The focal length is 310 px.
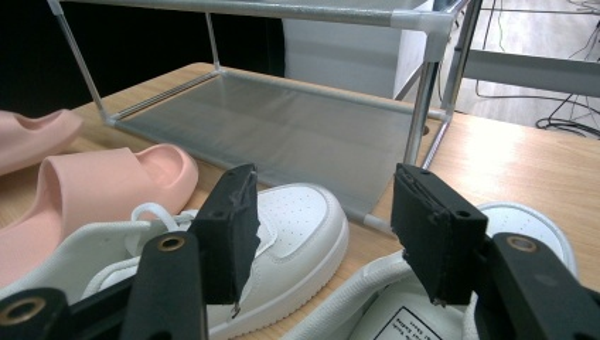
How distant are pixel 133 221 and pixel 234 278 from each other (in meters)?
0.15

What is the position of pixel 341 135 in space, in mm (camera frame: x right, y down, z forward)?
(61, -48, 439)

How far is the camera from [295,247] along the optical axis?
0.726 ft

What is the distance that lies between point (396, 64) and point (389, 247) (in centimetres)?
162.1

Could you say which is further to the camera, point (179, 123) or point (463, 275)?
point (179, 123)

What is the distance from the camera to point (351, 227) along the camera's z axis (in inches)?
11.98

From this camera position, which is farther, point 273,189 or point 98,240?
point 273,189

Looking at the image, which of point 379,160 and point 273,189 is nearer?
point 273,189

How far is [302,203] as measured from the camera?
0.826ft

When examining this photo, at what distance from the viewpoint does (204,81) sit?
630mm

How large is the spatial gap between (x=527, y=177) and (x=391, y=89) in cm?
154.1

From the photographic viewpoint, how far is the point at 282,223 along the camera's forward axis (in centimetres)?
23.6

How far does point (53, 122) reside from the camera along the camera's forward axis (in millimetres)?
374

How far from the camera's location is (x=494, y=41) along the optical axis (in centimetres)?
260.2

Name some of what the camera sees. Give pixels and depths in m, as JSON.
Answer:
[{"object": "two-level metal shoe rack", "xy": [283, 133], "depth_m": 0.449}]

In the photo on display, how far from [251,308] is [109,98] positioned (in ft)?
1.82

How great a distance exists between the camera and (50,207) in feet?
0.96

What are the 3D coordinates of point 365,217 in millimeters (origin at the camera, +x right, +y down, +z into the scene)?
(65, 47, 301)
